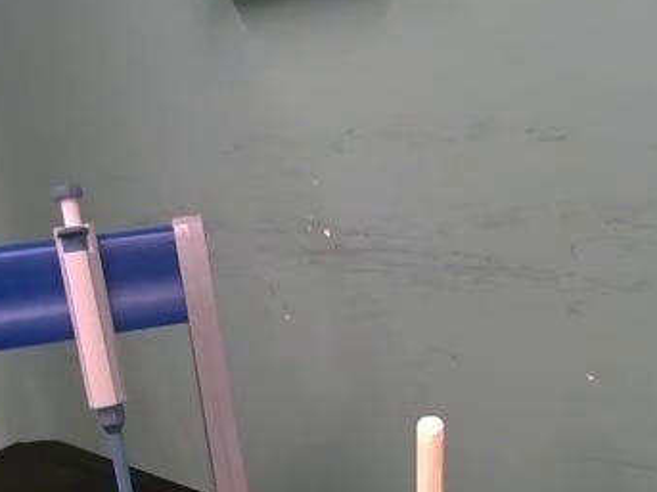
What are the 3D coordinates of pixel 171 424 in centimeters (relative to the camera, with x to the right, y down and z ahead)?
(-25.2, 28.7, 120.6)

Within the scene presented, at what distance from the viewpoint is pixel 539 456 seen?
77.4 centimetres

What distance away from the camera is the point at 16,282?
20.09 inches

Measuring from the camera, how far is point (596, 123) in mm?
671

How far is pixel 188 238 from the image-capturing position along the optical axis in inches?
20.94

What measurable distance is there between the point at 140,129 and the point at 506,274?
0.575 meters

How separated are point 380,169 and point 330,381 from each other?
11.22 inches

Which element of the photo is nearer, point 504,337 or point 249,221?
point 504,337

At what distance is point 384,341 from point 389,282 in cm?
7.4

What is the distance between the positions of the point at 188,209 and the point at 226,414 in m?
0.567

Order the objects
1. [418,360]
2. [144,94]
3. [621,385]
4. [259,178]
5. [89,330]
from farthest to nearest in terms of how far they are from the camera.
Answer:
[144,94] → [259,178] → [418,360] → [621,385] → [89,330]

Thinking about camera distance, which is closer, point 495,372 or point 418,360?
point 495,372

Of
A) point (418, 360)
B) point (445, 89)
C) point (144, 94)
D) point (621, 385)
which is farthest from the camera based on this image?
point (144, 94)

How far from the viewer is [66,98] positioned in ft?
3.867

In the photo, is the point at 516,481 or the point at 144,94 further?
the point at 144,94

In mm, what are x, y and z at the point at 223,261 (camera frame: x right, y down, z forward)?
(-140, 22, 1028)

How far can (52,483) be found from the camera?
762 millimetres

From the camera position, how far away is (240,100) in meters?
0.946

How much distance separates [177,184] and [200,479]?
1.552 ft

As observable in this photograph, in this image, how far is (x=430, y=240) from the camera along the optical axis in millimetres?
810

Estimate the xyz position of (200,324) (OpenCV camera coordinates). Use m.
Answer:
(-0.088, 0.055, 0.526)

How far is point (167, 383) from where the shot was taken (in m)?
1.184

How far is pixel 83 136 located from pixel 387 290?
57.1cm
